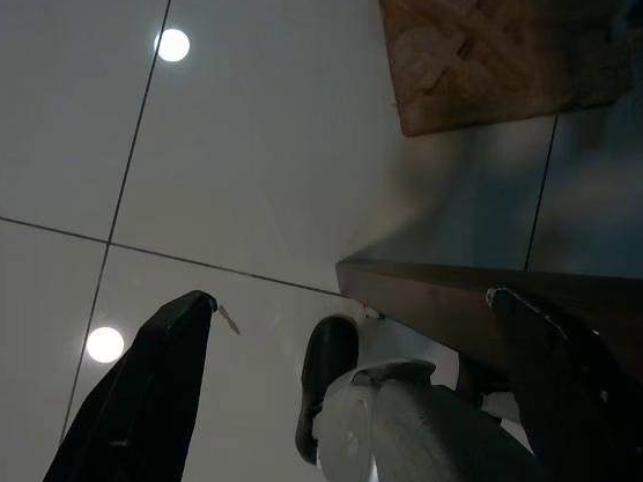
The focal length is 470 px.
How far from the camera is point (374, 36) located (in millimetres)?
655

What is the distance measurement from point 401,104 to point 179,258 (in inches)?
14.48

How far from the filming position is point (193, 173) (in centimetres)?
62.8

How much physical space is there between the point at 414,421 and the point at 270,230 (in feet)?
1.432

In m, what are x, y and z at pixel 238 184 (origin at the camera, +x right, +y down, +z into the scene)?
(-0.113, -0.077, 0.636)

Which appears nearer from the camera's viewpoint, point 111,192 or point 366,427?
point 366,427

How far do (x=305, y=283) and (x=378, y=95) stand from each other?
0.281 metres

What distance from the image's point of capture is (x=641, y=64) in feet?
2.324

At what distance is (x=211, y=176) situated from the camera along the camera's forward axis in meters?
0.631

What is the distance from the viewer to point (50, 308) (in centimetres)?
60.5

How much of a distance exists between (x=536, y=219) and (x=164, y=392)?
0.705 meters

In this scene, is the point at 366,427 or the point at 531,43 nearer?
the point at 366,427

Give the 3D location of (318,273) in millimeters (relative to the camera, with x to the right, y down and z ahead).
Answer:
(-5, 45, 647)

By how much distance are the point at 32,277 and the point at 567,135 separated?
775 millimetres

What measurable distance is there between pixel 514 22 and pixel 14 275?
2.448 ft

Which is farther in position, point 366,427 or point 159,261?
point 159,261

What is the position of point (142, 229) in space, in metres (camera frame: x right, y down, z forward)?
(-0.239, -0.015, 0.617)

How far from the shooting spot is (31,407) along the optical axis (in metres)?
0.600

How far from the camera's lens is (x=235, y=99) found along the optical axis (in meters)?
0.636

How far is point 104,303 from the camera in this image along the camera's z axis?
0.618m

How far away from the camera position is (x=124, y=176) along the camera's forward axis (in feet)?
2.019
